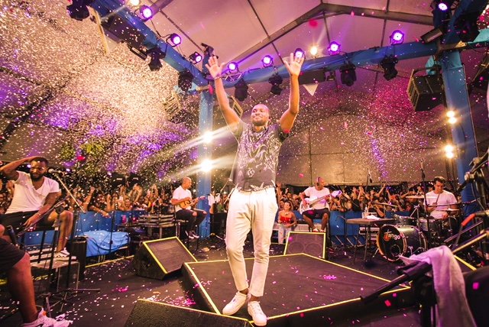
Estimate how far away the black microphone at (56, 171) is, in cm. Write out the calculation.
Edges: (47, 171), (66, 171)
True size across the view ≈ 25.6 cm
Size in pixels = 66 - 47 = 19 px
Focal length ≈ 250 px
Distance = focal length * true size / size in pixels = 250 * 25.6 / 19 = 336.8 cm
